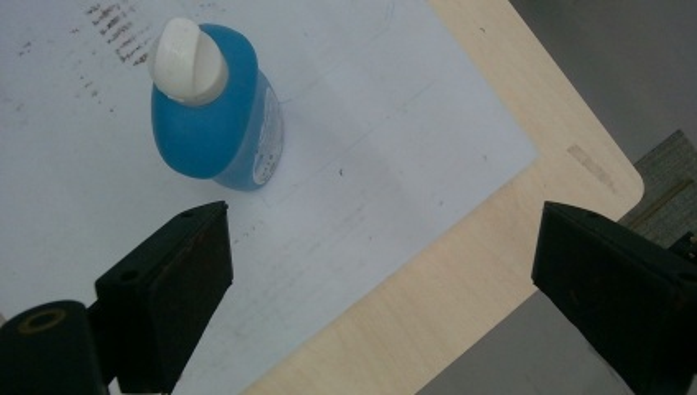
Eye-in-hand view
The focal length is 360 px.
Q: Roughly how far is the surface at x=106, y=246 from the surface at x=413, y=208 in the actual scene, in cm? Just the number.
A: 29.6
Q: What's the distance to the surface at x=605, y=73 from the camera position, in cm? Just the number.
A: 98.3
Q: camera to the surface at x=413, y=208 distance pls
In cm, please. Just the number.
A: 35.7
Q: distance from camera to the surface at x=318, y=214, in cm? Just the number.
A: 34.9
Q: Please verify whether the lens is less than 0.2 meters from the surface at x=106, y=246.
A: No
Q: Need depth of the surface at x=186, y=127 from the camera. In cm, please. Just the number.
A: 18.2
